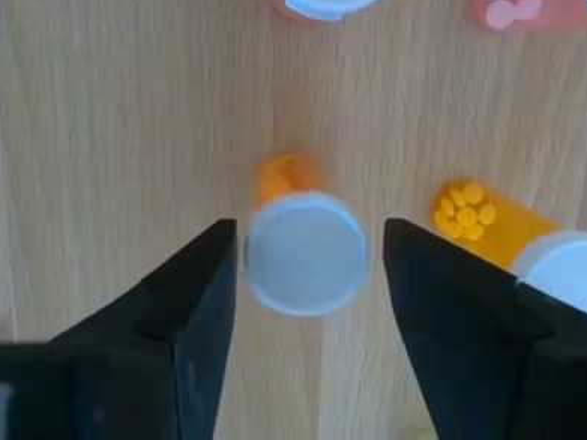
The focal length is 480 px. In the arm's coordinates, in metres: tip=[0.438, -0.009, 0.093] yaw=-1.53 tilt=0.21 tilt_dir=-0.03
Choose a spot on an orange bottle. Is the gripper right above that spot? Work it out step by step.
Orange bottle: pixel (284, 176)
Going straight down, the gripper lands at: (307, 248)
Gap right in the picture ≈ -0.003 m
Gap up in the picture ≈ 0.010 m
Picture right, in the arm's axes = (cos(yaw), sin(yaw)) = (cos(-1.53), sin(-1.53)) = (0.041, -0.999)
Picture up, in the arm's axes = (-sin(yaw), cos(yaw)) = (0.999, 0.041)
Move = gap right · picture right + gap up · picture up = -0.003 · (0.041, -0.999) + 0.010 · (0.999, 0.041) = (0.010, 0.003) m
New position = tip + move = (0.438, -0.009) + (0.010, 0.003) = (0.448, -0.006) m
Distance to move = √(0.010² + 0.003²) = 0.010 m
Lined up (within 0.02 m)? 0.010 < 0.02, so yes
